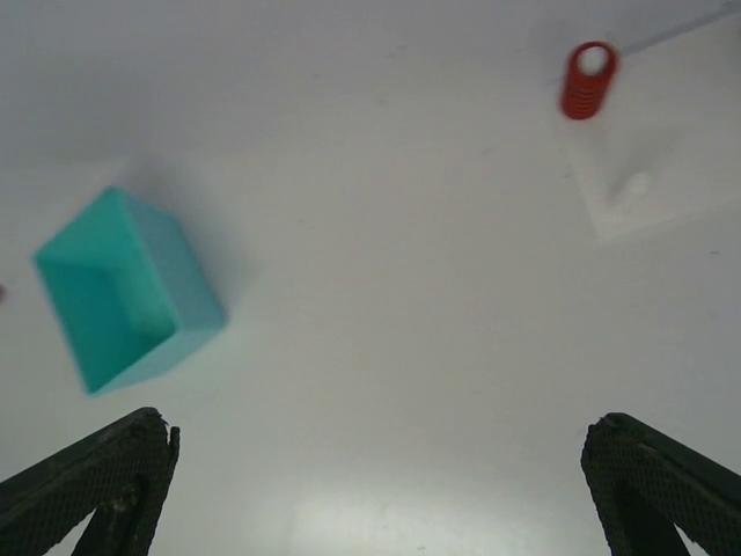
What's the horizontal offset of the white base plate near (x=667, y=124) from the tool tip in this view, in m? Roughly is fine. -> 0.20 right
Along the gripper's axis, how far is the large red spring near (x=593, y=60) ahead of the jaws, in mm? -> 229
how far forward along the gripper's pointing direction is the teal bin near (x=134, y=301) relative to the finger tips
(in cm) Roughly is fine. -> 31
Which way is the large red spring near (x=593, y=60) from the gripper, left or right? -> right
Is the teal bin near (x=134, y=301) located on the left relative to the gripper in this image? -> yep
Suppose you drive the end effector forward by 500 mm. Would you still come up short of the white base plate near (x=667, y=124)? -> nope
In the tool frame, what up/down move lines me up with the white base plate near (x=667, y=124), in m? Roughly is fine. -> 0.03 up
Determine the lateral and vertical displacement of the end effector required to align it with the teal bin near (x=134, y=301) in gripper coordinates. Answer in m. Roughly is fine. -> 0.23 left, 0.14 down
